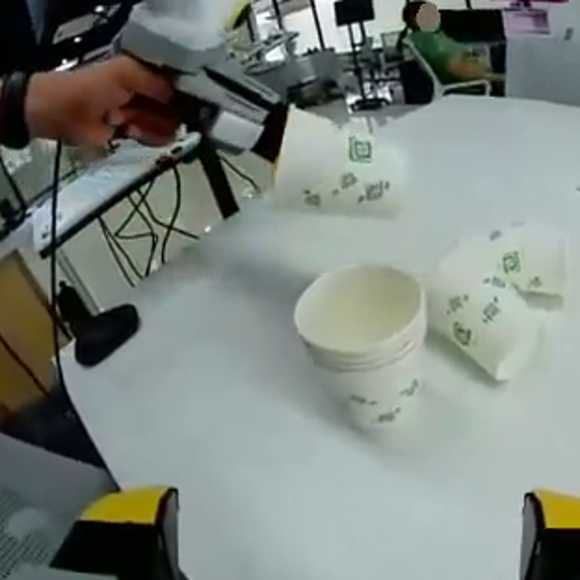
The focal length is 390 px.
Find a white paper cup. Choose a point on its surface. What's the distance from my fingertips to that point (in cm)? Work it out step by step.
Where the fingertips would meet: pixel (379, 461), depth: about 12.8 cm
White paper cup: pixel (480, 313), depth: about 26.0 cm
Forward = object depth - fingertip depth = 26.0 - 12.8 = 13.2 cm
Right of the fingertips: about 8.1 cm
Down from the fingertips: about -4.8 cm
Distance = sqrt(forward^2 + right^2 + down^2) = sqrt(13.2^2 + 8.1^2 + (-4.8)^2) = 16.2 cm
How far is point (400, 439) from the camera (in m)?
0.257
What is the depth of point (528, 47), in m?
0.839
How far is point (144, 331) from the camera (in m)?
0.420
